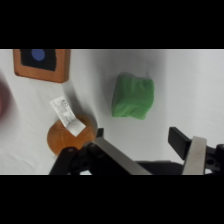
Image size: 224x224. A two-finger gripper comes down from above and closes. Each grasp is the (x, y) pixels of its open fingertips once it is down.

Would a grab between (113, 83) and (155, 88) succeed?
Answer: Yes

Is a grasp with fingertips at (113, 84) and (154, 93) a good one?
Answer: Yes

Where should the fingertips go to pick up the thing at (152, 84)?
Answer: [[112, 87], [154, 93]]

